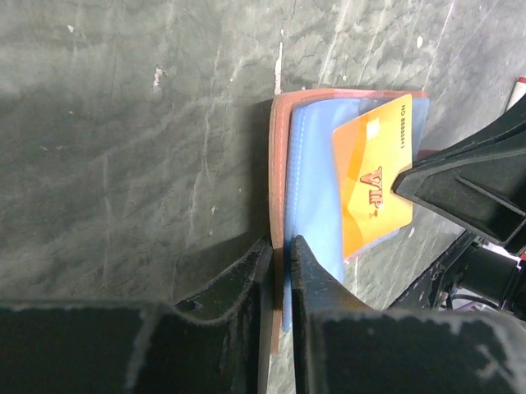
the orange-gold credit card located at <372, 144> distance from lens (centimeters): 18.0
the orange-gold credit card located at <372, 144> offset left or right (centimeters; positive means right): +4.3
